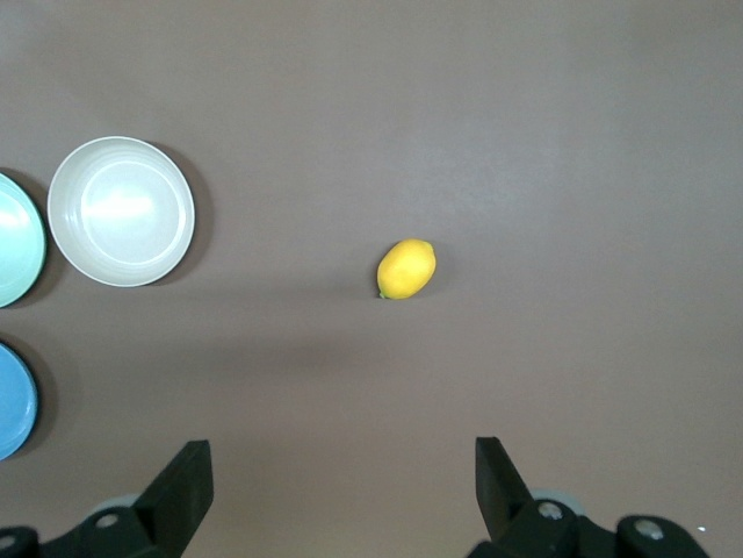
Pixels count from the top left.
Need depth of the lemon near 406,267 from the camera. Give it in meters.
About 0.560 m from the camera.
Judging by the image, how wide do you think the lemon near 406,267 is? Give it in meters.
0.063 m wide.
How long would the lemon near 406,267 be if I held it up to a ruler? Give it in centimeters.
Approximately 9.3 cm.
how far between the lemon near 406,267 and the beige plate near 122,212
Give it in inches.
About 15.5 in apart.
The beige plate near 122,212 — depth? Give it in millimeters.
About 608 mm.
